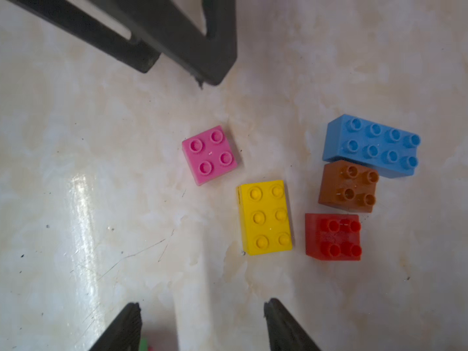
Q1. What is the full left/right, up/down, forward/back move of the jaws toward the loose studded pink brick?
A1. Right 2 mm, up 38 mm, forward 91 mm.

